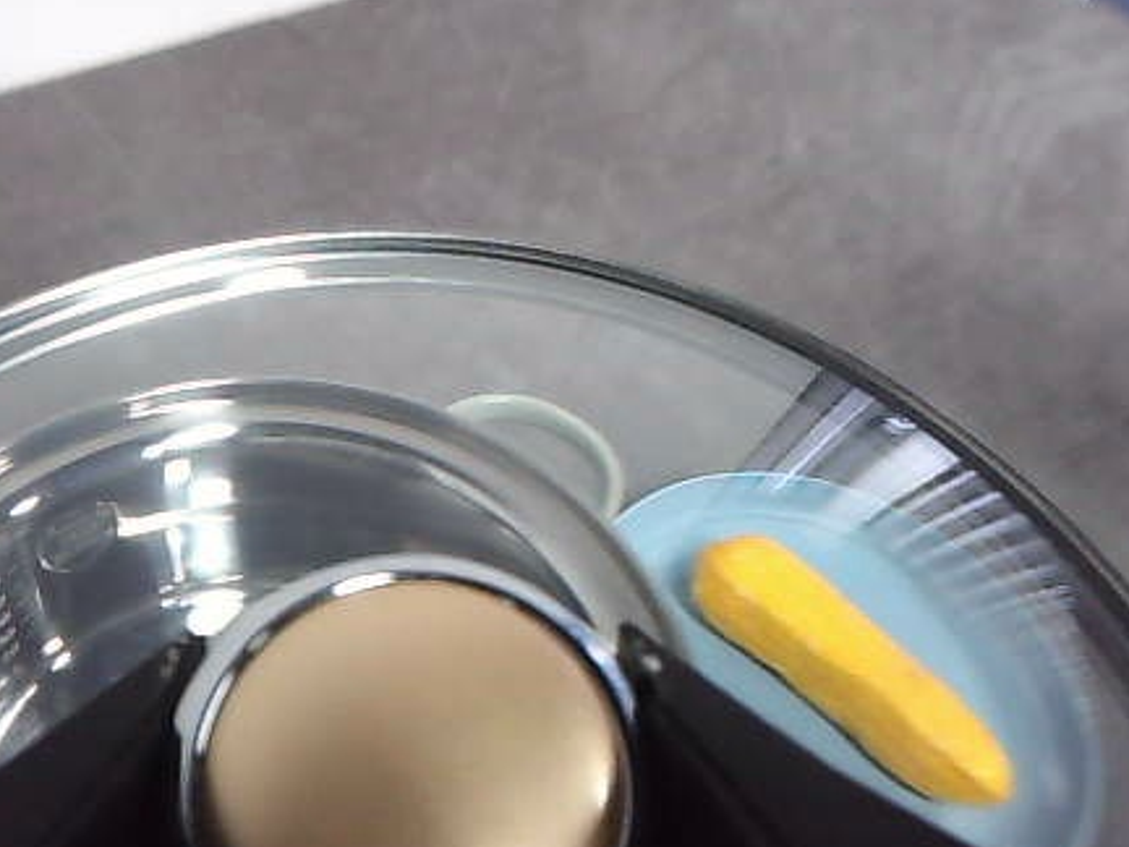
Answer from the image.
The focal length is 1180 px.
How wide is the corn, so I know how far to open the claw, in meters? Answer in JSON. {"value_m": 0.041}
